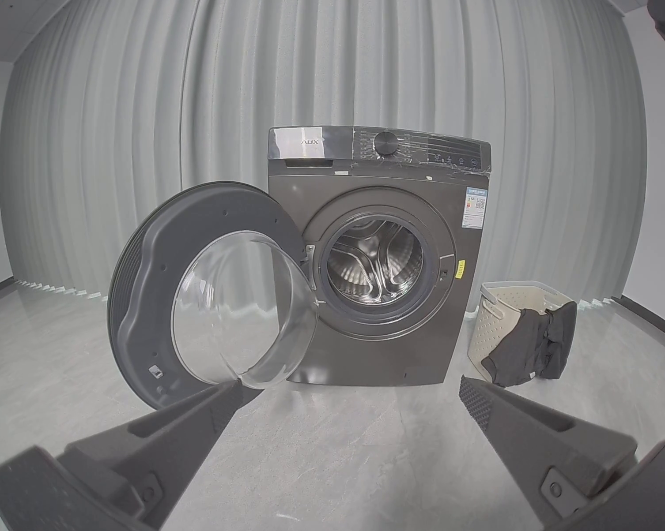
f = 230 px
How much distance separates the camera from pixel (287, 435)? Approximately 59.7cm
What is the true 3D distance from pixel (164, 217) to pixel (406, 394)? Approximately 86.7cm
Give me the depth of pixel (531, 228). Approximately 106.7cm
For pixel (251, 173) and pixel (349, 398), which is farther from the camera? Pixel (251, 173)
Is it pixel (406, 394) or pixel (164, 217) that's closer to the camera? Pixel (164, 217)
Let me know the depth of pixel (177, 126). Approximately 93.4cm
